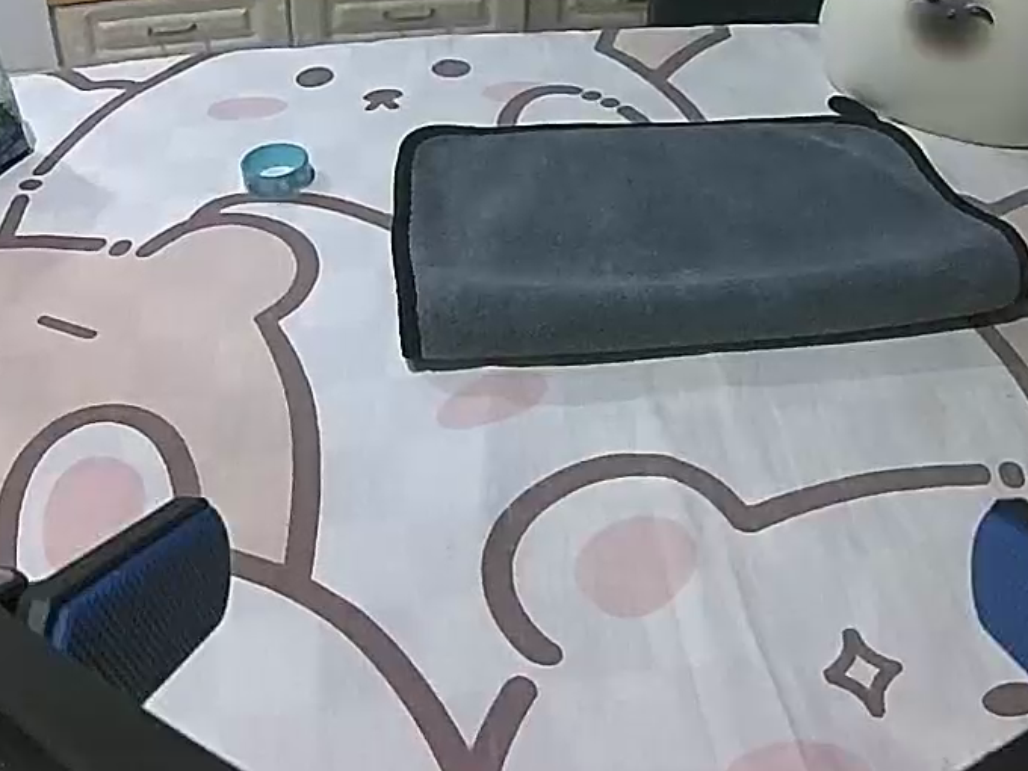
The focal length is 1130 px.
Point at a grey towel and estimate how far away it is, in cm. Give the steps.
Position in the image: (696, 238)
Edge pixels: (391, 251), (1000, 218)
Apparent size = √((1000 − 391)² + (251 − 218)²) = 610 px
True size ≈ 30.2 cm
Distance from the camera = focal length × true size ÷ apparent size = 1130 × 30.2 ÷ 610 = 55.9 cm
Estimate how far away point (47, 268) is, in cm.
53.0
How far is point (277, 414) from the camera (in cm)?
45.9
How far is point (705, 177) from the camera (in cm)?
59.7
